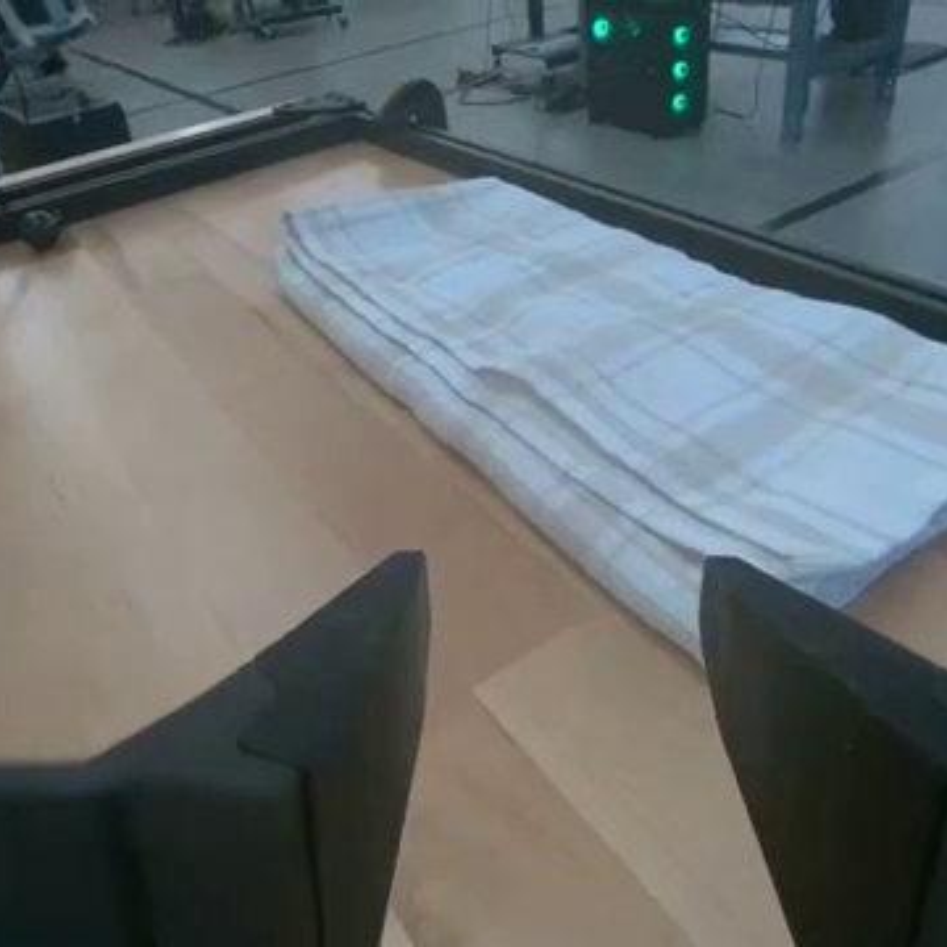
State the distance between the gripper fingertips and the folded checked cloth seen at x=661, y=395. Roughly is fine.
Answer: Around 21 centimetres
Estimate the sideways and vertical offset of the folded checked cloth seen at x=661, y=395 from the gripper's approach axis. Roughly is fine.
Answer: Right: 5 centimetres and down: 3 centimetres
